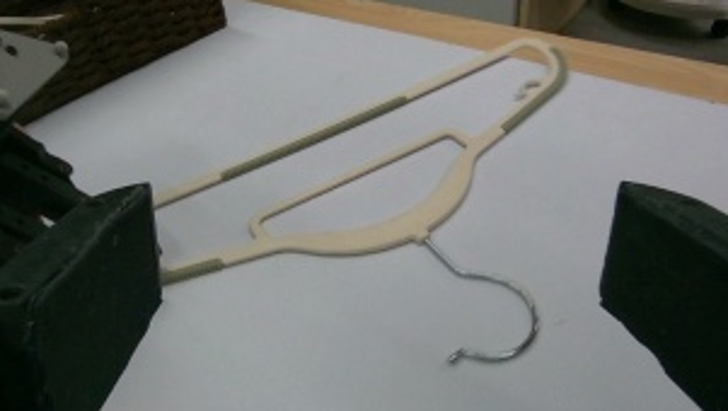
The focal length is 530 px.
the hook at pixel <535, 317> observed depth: 24.8 cm
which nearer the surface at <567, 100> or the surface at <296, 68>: the surface at <567, 100>
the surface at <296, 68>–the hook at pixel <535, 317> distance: 29.8 cm
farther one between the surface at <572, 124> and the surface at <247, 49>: the surface at <247, 49>
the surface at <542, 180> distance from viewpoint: 31.8 cm
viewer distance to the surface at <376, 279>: 27.3 cm
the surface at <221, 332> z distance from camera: 25.6 cm
